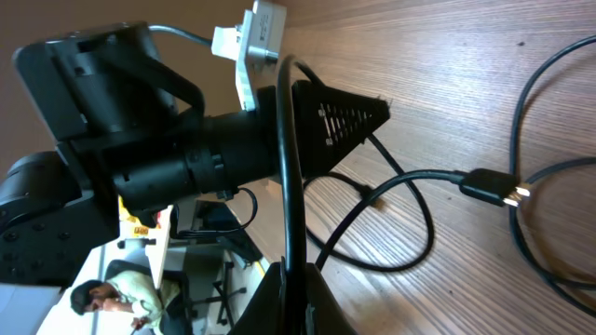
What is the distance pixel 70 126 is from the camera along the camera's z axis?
0.557 feet

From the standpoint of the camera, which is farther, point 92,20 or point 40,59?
point 92,20

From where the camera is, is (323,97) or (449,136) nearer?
(323,97)

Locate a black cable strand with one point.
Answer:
(287, 167)

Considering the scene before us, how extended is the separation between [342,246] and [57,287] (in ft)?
1.286

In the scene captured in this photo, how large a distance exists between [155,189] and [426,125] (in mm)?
337

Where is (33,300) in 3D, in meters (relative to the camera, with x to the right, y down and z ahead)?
(-0.165, 0.084, 0.189)

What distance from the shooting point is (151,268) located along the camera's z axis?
216.9 cm

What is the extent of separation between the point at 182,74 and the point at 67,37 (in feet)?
2.058

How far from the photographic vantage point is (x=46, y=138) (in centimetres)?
66.6

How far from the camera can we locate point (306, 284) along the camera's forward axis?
76 mm

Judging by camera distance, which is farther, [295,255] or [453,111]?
[453,111]

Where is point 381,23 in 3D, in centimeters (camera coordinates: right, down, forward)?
(13.6, -22.6, 47.5)

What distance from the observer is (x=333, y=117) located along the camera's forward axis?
0.214m

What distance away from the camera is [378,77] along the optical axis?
0.470 meters

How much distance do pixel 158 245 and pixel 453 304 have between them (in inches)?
84.62

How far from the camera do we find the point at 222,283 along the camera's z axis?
2.884 metres

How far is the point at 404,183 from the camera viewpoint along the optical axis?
1.357ft
